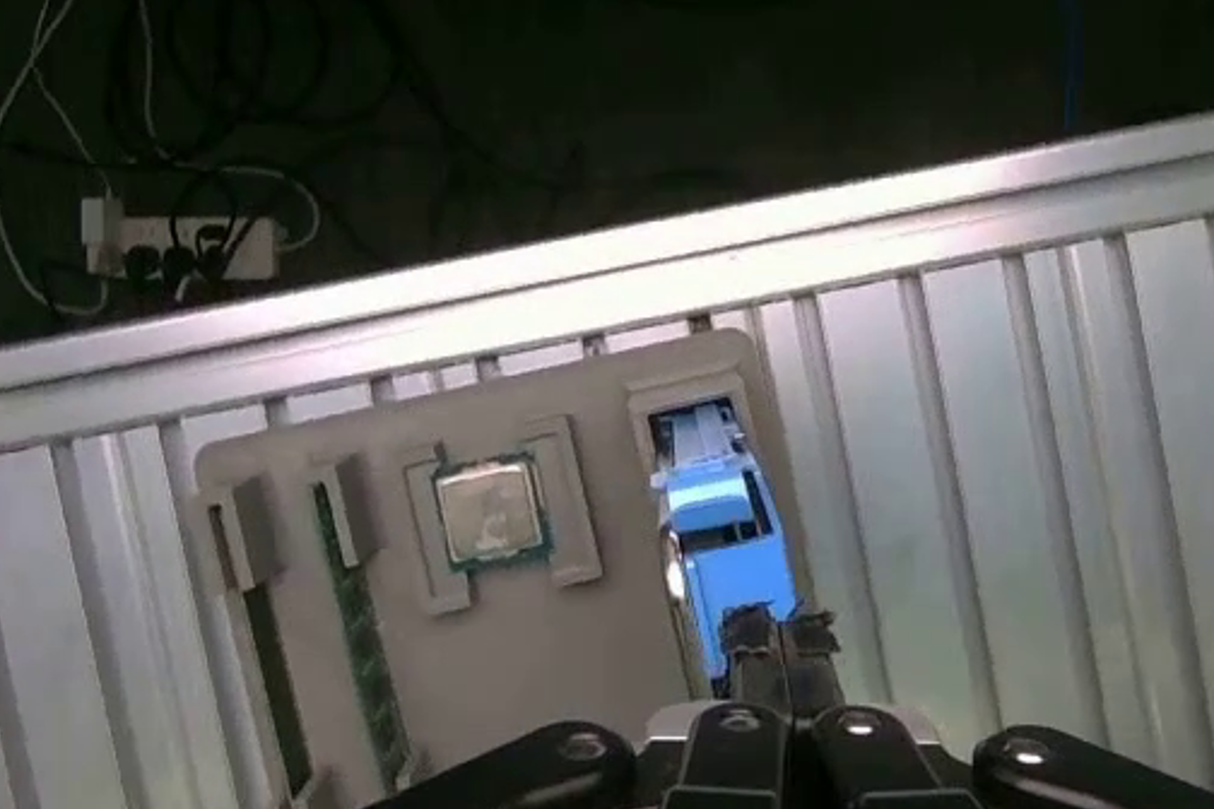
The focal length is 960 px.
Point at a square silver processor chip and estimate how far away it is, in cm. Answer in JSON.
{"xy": [492, 518], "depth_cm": 32.9}
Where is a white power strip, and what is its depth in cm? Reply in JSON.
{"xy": [112, 232], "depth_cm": 111.4}
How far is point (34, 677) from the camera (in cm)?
34.1
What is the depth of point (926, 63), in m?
1.171
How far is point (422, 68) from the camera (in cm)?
114.5
